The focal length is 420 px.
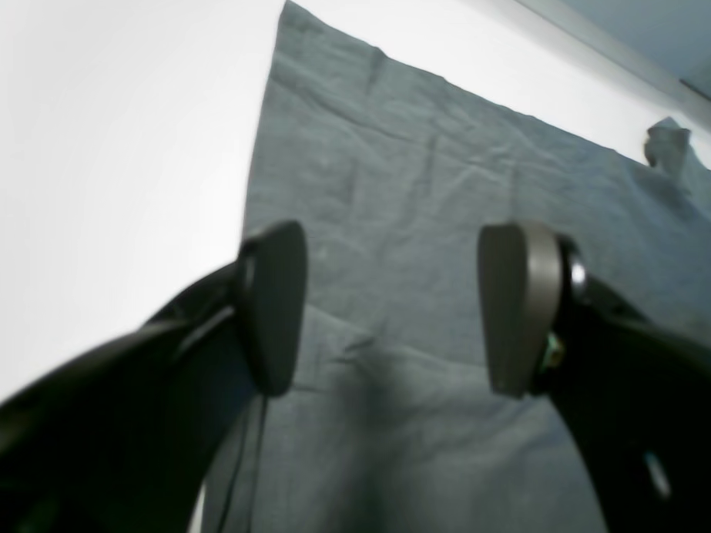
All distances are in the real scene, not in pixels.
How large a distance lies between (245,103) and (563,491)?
0.954 ft

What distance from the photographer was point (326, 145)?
0.850 ft

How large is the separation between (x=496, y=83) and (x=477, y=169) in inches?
4.50

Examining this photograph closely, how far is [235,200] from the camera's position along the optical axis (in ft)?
0.746

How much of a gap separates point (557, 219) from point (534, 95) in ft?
0.451

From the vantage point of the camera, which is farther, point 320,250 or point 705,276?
point 705,276

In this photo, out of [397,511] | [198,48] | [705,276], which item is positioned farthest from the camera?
[705,276]

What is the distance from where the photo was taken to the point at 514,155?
1.063 feet

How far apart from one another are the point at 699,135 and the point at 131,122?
0.675 metres

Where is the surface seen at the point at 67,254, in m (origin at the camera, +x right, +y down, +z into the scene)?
(-0.121, -0.005, 0.192)

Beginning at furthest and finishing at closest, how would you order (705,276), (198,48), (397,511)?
(705,276) > (198,48) > (397,511)

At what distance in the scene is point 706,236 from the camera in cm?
42.6

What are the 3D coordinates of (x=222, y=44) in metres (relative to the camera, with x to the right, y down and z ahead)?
(-0.081, -0.137, 0.270)

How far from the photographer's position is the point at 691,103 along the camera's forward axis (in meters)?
0.555

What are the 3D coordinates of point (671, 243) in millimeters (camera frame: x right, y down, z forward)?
(314, -24, 382)

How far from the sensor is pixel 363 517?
184 mm

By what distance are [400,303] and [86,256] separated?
148mm

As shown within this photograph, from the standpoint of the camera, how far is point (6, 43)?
224 mm

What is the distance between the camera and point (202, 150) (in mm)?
234

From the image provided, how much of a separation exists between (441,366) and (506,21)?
14.76 inches

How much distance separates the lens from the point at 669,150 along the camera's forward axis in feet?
1.464

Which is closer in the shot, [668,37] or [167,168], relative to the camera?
[167,168]

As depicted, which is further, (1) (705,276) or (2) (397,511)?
(1) (705,276)
